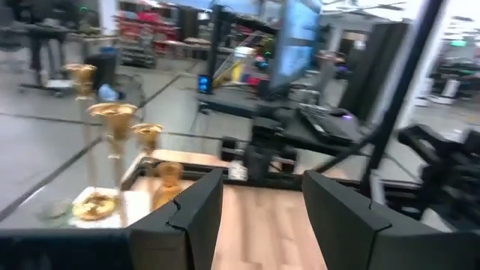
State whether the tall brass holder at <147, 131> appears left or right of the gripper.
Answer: left
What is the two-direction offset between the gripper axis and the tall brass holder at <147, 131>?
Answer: left 127 millimeters, down 39 millimeters
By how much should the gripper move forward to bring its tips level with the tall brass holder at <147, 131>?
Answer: approximately 184 millimeters
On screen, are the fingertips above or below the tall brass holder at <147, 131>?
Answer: below
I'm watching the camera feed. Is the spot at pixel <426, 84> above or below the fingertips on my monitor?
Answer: above
